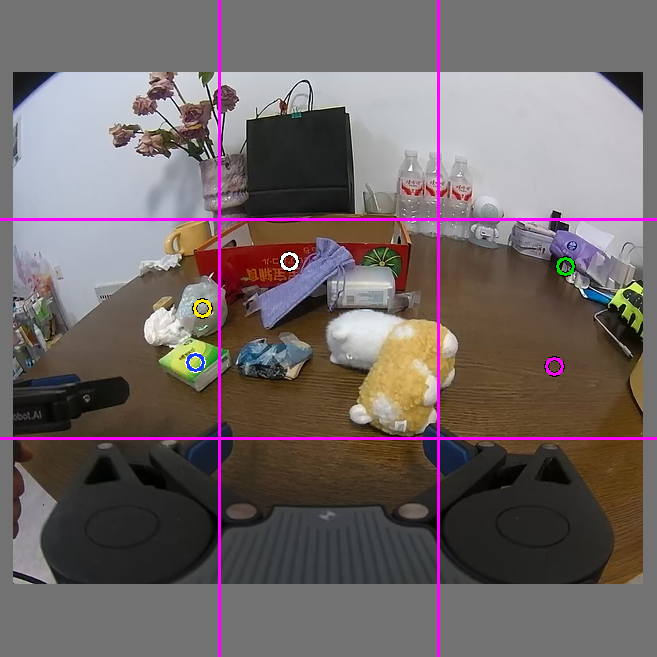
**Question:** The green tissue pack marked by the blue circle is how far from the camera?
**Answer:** 26.4 cm

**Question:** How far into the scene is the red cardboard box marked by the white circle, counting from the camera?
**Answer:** 40.3 cm

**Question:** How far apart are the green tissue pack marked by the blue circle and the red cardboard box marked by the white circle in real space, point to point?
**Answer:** 21.2 cm

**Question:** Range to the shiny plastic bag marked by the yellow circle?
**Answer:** 30.5 cm

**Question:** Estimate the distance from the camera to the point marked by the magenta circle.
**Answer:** 26.5 cm

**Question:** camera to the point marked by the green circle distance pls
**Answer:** 48.4 cm

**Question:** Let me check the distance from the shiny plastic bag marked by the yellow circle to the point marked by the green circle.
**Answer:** 72.3 cm

